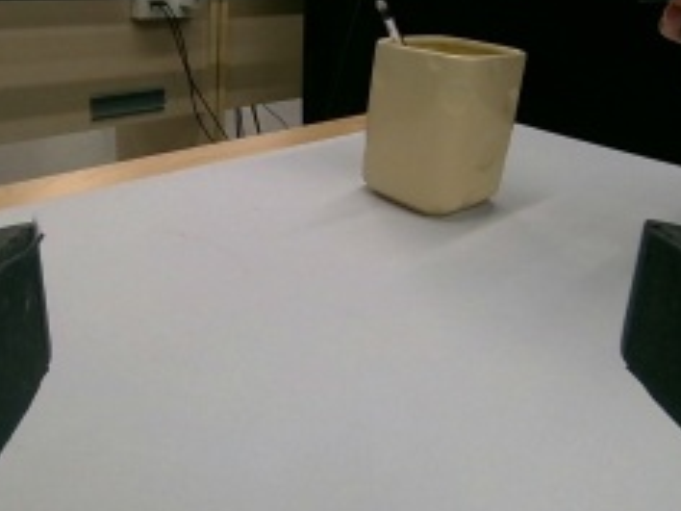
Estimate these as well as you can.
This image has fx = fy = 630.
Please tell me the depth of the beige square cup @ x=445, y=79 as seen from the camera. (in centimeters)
I'd say 38.9 cm.
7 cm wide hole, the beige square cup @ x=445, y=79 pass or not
No.
